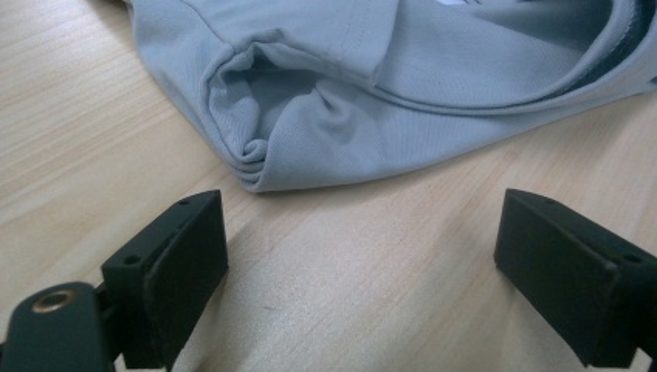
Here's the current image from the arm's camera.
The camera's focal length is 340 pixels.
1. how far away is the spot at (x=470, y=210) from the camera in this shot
11.1 centimetres.
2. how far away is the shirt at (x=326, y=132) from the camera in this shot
11.2 centimetres.
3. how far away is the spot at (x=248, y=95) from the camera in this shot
10.7 centimetres.
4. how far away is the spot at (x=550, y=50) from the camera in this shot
13.1 centimetres.
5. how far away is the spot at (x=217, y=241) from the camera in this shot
8.3 centimetres.
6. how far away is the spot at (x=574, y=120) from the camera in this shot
13.6 centimetres.
